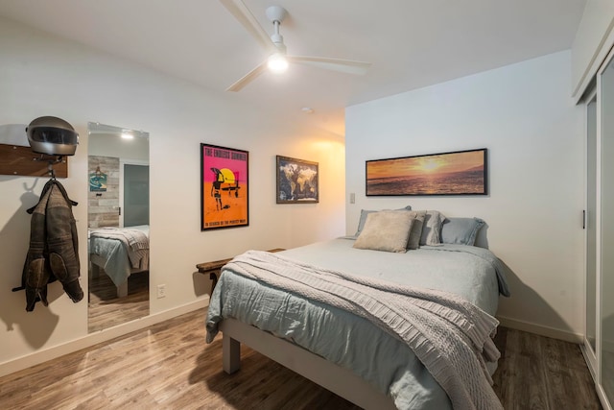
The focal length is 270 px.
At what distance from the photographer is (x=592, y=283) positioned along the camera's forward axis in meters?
2.02

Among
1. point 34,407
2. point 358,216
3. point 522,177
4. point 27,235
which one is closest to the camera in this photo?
point 34,407

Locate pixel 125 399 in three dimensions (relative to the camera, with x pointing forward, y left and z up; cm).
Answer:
(163, 108, -116)

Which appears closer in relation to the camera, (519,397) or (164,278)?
(519,397)

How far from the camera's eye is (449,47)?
7.43 feet

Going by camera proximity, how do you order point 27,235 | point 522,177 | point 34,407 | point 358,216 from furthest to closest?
point 358,216, point 522,177, point 27,235, point 34,407

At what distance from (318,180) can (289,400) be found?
3463 mm

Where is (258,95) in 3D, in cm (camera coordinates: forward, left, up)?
(326, 58, 130)

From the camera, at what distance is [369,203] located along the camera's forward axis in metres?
3.43

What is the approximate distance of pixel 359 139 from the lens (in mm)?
3533

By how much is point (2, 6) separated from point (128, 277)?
6.90 feet

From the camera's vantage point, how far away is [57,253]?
6.35 ft

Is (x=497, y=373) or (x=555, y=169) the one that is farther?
(x=555, y=169)

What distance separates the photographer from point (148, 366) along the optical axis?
196 cm

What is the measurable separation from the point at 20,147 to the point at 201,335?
1.97 meters

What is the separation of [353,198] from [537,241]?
188 centimetres

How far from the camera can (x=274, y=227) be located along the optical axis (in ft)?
12.8

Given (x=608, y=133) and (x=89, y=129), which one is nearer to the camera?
(x=608, y=133)

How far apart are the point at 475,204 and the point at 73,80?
370cm

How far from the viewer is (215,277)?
299 centimetres

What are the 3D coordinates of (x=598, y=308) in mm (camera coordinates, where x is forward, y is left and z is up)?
(1693, -1799, -640)

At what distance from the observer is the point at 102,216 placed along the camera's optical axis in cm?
236

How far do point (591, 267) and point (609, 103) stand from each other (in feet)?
3.90
